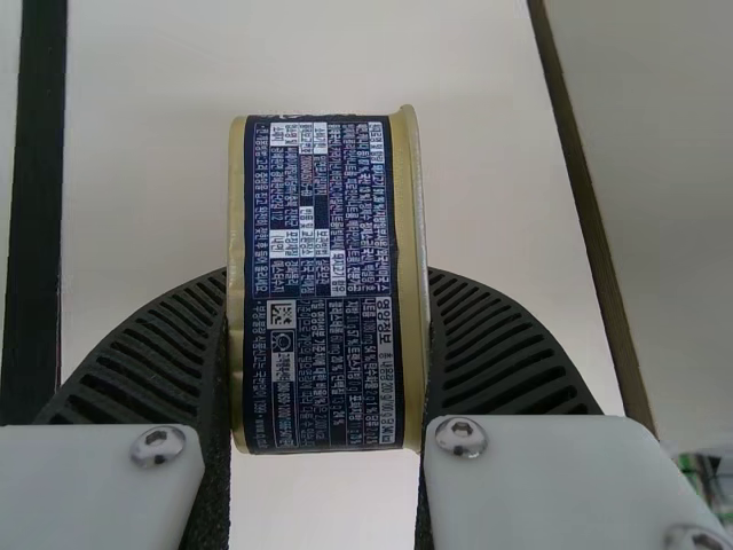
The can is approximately 4.5 cm in width.
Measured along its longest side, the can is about 7.7 cm.
